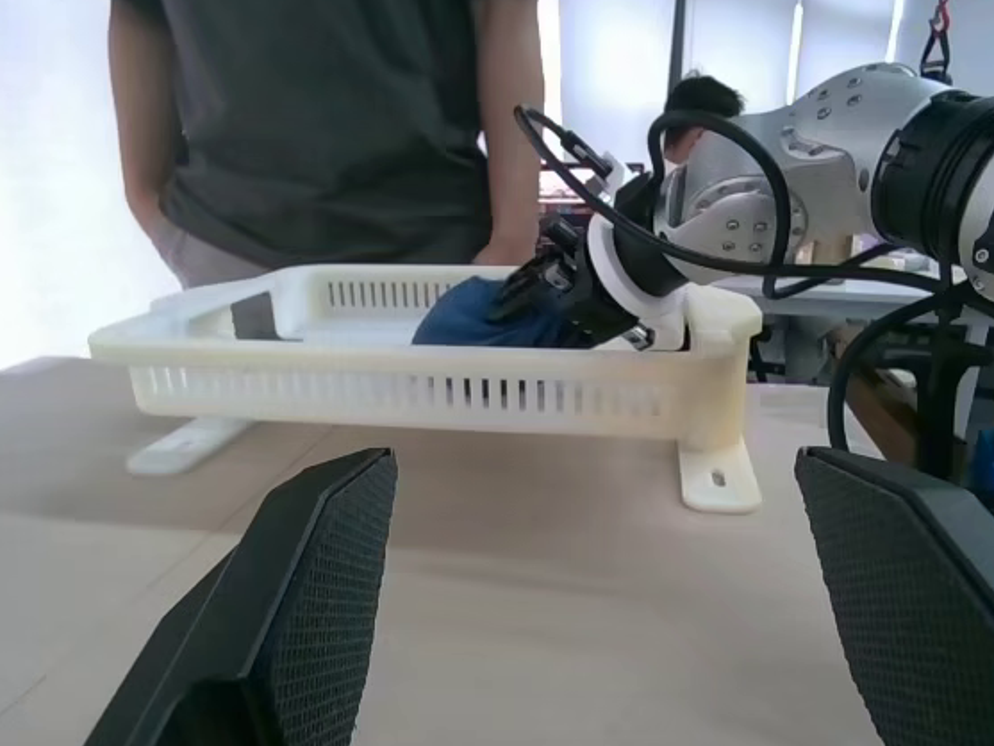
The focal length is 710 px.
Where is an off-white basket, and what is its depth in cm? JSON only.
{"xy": [347, 366], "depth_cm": 36.7}
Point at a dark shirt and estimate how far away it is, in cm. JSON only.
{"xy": [331, 182], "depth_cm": 77.3}
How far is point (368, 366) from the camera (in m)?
0.365
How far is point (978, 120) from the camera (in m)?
0.238
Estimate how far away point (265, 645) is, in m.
0.060
